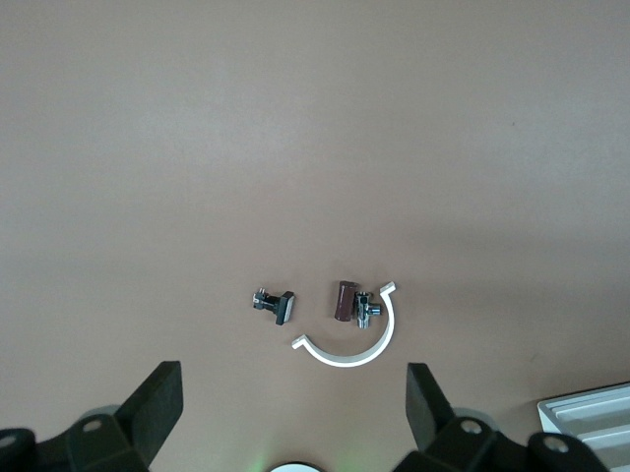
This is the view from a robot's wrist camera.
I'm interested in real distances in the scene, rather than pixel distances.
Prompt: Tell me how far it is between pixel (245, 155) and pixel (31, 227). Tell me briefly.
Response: Going straight from pixel (245, 155) to pixel (31, 227) covers 0.398 m.

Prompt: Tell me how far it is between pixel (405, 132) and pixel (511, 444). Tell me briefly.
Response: Going straight from pixel (405, 132) to pixel (511, 444) covers 0.534 m.

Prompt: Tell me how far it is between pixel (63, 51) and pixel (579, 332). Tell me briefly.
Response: Going straight from pixel (63, 51) to pixel (579, 332) covers 0.945 m.

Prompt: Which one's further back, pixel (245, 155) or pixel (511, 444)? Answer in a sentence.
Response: Between pixel (245, 155) and pixel (511, 444), the one lying at greater depth is pixel (245, 155).

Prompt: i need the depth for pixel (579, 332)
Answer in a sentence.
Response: From where the picture was taken, pixel (579, 332) is about 0.621 m away.

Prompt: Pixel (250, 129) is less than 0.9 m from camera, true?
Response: Yes.

